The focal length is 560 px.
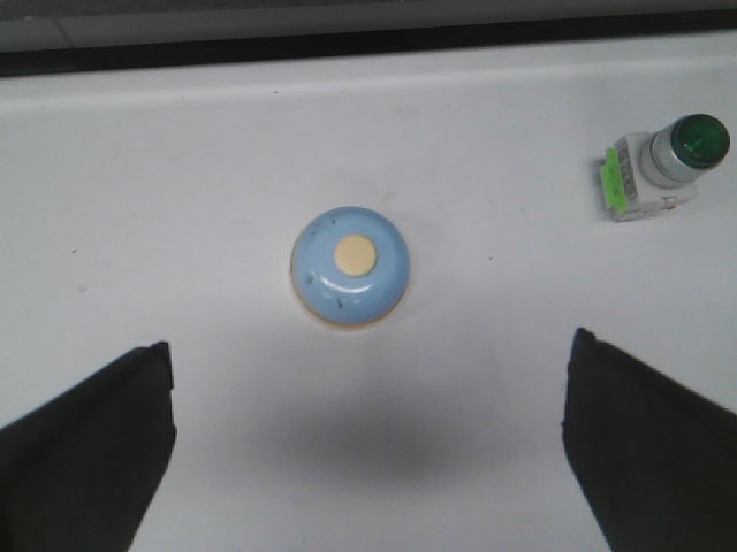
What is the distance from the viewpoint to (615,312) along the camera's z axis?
1.032ft

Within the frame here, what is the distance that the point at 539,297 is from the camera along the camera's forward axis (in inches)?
12.31

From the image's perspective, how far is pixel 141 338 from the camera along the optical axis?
0.287 meters

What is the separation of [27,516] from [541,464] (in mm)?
274

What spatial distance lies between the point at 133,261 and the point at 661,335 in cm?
28.7

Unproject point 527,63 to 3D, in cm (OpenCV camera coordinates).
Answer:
(9.6, -11.3, 34.5)

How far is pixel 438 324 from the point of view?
305mm

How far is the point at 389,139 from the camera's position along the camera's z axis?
0.326 meters

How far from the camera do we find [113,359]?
28.5cm

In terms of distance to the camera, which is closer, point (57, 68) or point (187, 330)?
point (187, 330)

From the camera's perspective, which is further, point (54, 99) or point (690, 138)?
point (54, 99)

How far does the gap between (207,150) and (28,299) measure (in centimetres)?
11.8

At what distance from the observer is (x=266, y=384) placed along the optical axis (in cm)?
28.9

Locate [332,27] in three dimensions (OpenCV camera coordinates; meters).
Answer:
(-0.021, -0.127, 0.321)

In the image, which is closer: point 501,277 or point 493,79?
point 501,277

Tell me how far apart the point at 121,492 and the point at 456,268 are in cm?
24.6

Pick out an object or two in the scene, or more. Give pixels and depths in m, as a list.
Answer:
- bell [350, 266]: 0.266 m

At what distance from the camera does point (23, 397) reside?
0.275m
